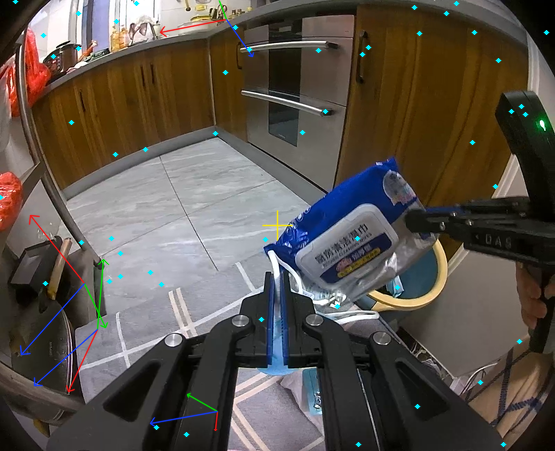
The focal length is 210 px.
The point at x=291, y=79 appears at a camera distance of 605 millimeters.
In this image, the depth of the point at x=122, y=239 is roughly 707 millimeters.
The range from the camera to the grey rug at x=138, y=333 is 260 millimeters.
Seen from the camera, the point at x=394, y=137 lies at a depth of 422 millimeters.
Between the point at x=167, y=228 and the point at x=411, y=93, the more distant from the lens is the point at x=167, y=228.
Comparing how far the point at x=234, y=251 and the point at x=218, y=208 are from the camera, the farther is the point at x=218, y=208.
